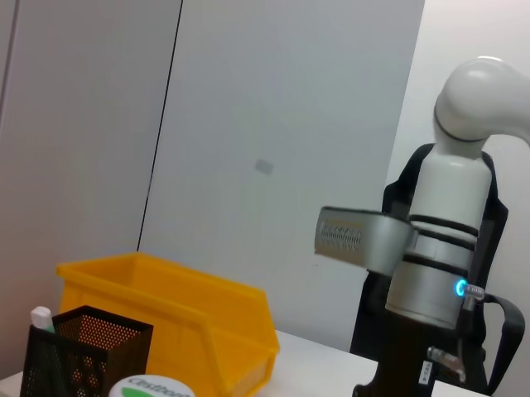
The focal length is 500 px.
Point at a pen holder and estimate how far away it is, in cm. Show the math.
Position in the image: (69, 360)
Opposite edges: (26, 351), (148, 351)
Span in the image = 148 - 26 = 122 px
Physical span ~ 9.3 cm
Depth = focal length * physical span / span in the image = 500 * 9.3 / 122 = 38.1 cm
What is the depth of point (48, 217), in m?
0.602
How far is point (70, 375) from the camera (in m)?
0.377
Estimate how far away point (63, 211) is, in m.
0.633
